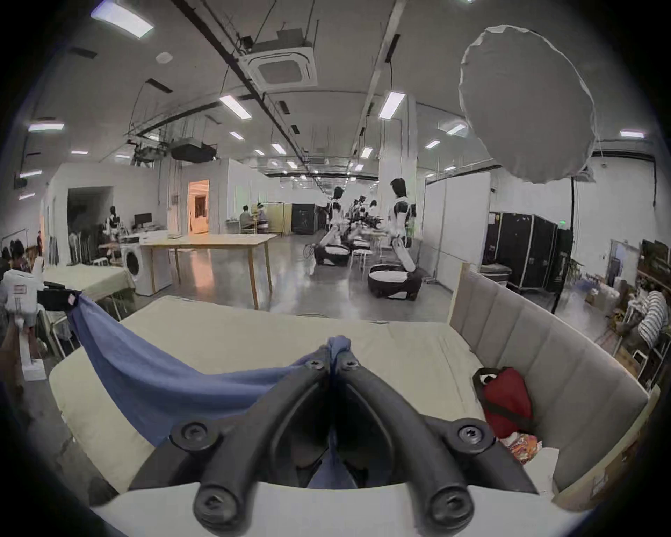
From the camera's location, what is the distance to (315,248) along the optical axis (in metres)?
3.871

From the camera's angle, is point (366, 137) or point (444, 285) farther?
point (366, 137)

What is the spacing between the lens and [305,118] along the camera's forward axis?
619.3 cm

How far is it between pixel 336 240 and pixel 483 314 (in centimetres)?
356.0

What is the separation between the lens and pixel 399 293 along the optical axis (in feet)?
7.941

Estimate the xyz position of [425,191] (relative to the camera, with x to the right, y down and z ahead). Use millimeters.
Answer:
(1805, -1558, 3534)

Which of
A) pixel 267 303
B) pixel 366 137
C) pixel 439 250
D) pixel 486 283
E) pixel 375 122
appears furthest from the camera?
pixel 366 137

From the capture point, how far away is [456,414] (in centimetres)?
45.3

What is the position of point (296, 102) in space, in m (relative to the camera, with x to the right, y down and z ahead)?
(-1.315, -5.652, 5.110)

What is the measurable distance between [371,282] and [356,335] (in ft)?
5.483

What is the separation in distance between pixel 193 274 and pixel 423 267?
14.395 ft

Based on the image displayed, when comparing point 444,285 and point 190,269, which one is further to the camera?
point 190,269

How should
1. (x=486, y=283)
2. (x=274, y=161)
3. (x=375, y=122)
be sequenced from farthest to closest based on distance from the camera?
(x=274, y=161)
(x=375, y=122)
(x=486, y=283)

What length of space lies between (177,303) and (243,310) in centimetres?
52.1

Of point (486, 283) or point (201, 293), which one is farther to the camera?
point (201, 293)

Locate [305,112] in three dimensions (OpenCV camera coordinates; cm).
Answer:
(-109.3, -570.8, 572.3)

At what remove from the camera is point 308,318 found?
110.3cm

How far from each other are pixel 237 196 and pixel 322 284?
596.2cm

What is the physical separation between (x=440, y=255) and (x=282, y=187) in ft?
22.174

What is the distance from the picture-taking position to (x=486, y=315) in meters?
0.700

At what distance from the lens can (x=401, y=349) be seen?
83.3 cm

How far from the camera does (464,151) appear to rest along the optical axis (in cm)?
662.9

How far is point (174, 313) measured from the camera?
948 mm
